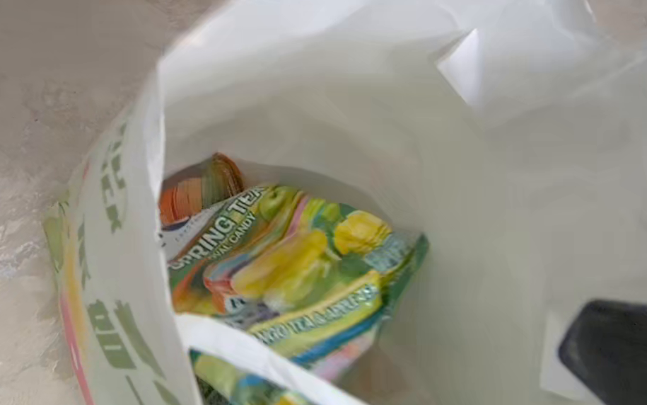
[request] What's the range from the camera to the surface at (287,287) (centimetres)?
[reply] 21.1 cm
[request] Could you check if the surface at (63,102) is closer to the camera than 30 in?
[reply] yes
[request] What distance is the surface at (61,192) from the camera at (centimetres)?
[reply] 31.0 cm
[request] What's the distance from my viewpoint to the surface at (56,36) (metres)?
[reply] 0.337 m
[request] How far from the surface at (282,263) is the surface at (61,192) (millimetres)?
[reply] 194 mm
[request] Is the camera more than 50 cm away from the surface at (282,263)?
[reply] no
